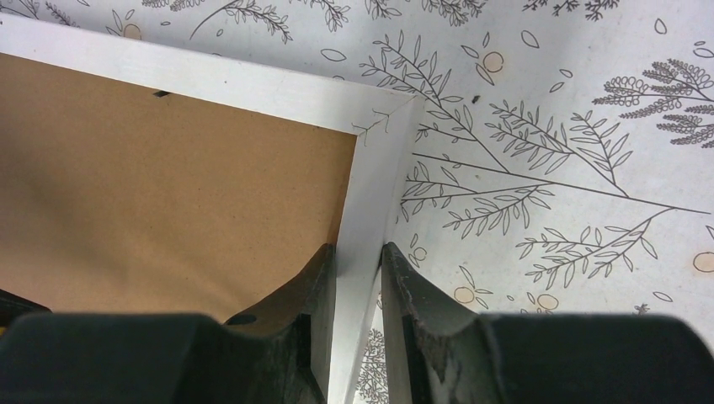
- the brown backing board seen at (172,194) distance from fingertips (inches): 3.6
